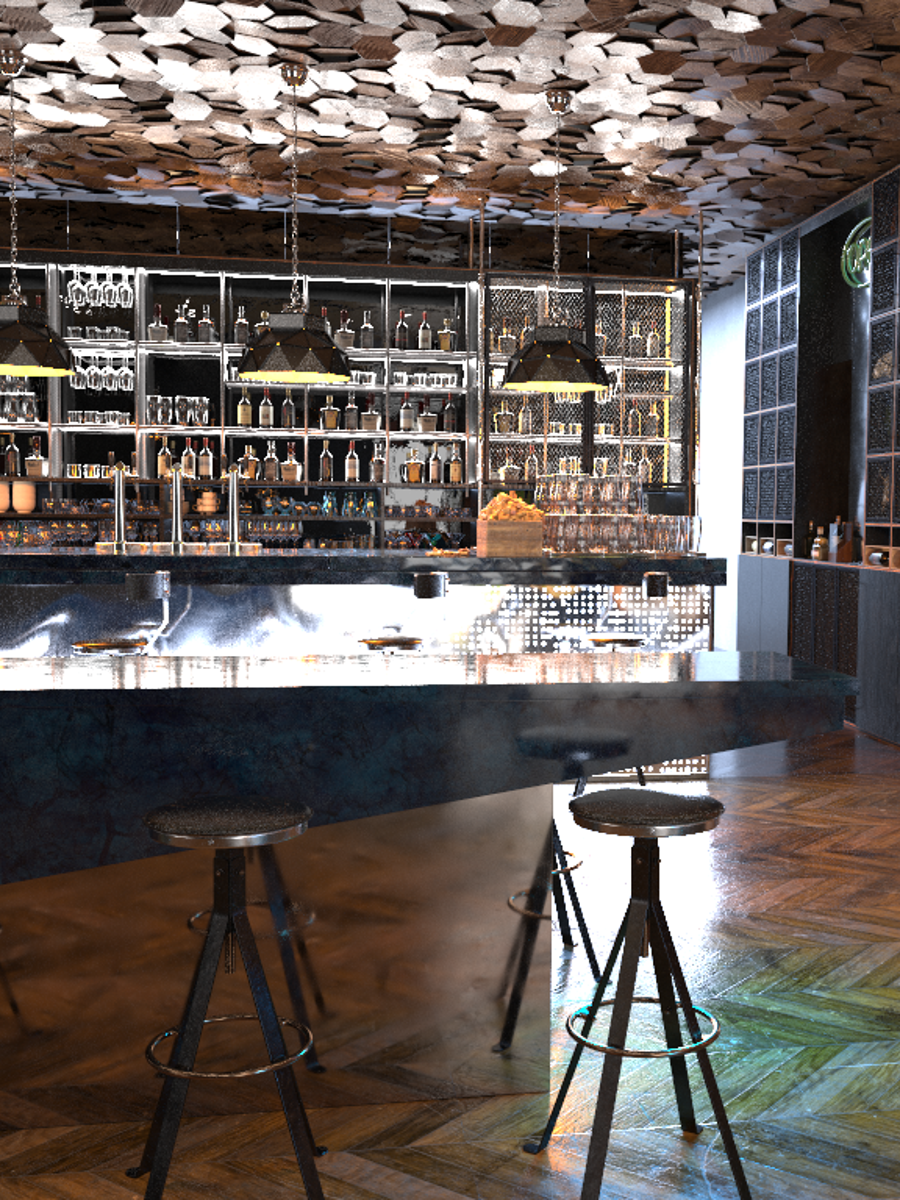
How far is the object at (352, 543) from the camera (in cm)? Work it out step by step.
Opposite edges: (326, 544), (377, 544)
True size: about 36.5 cm
Apparent size = 377 - 326 = 51 px
Focal length: about 1390 px
Distance = focal length * true size / apparent size = 1390 * 36.5 / 51 = 994.8 cm
